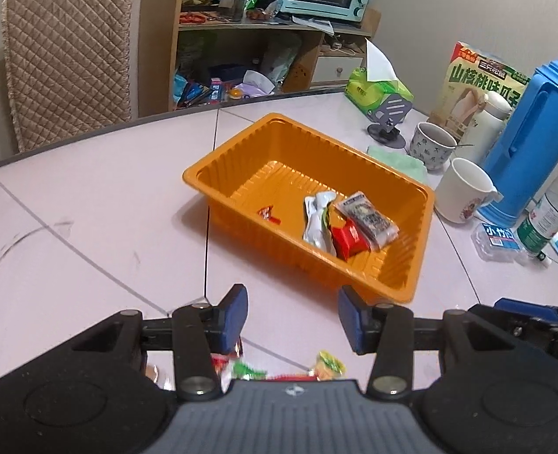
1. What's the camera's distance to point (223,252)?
37.6 centimetres
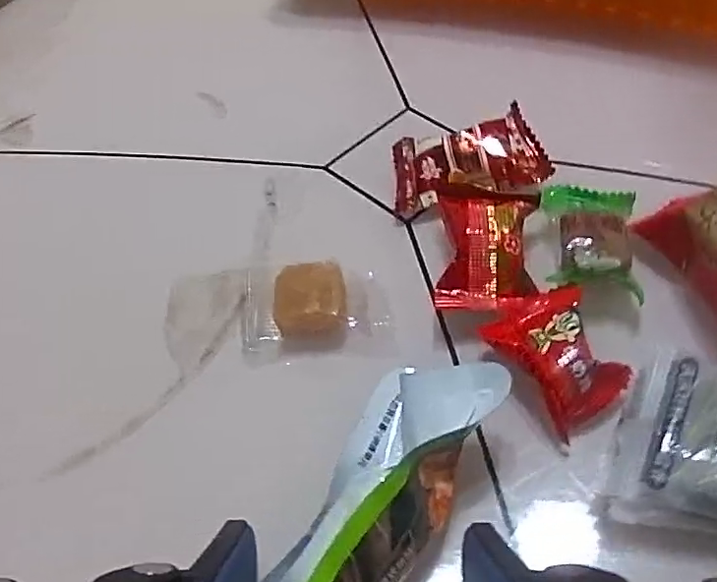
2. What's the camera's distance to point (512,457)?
19.4 centimetres
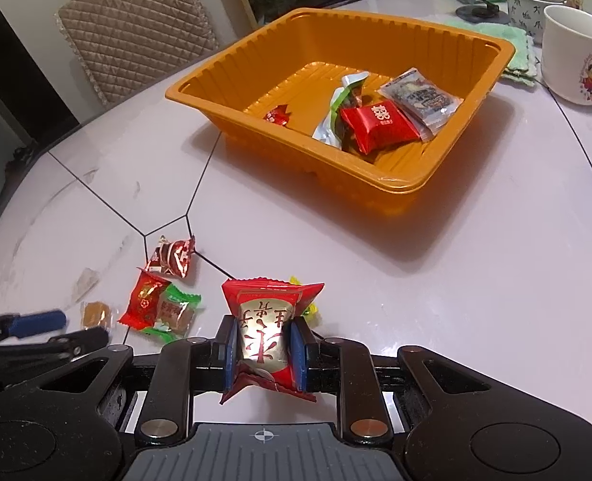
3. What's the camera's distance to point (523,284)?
19.9 centimetres
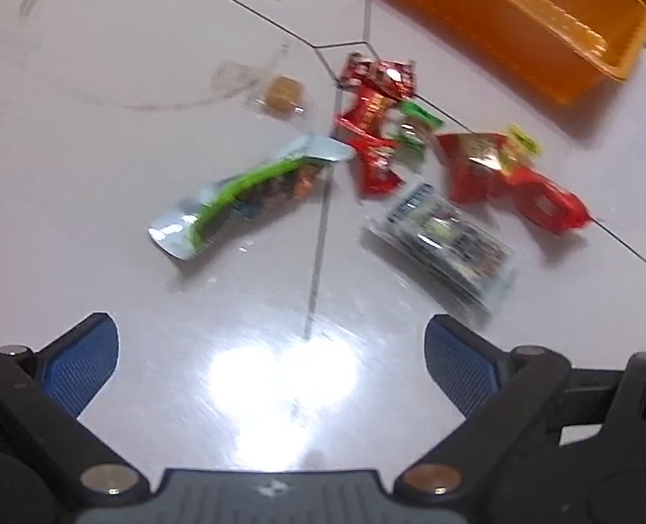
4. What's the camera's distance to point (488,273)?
29.5 centimetres
